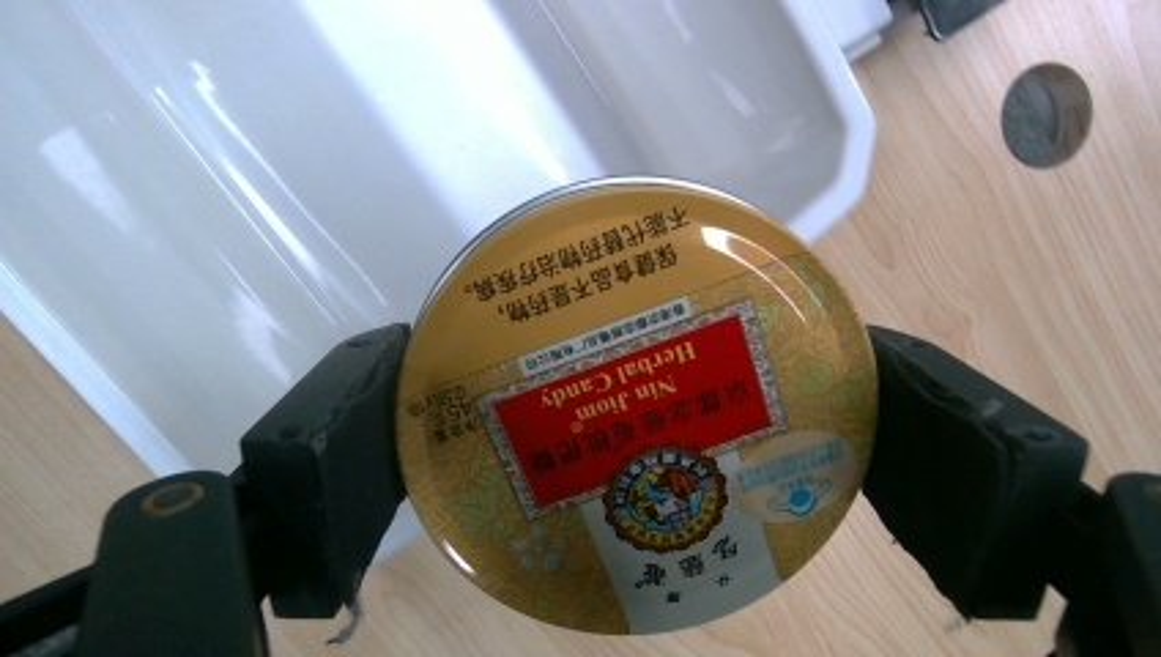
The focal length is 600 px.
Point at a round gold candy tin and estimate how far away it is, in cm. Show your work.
Location: (639, 403)
Opposite edges: (401, 406), (874, 406)
Size in the image = 874 − 401 = 473 px
Physical size ≈ 5.8 cm
Depth = focal length × physical size ÷ size in the image = 600 × 5.8 ÷ 473 = 7.4 cm
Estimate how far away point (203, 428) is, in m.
0.246
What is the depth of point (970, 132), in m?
0.274
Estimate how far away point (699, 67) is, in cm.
25.2
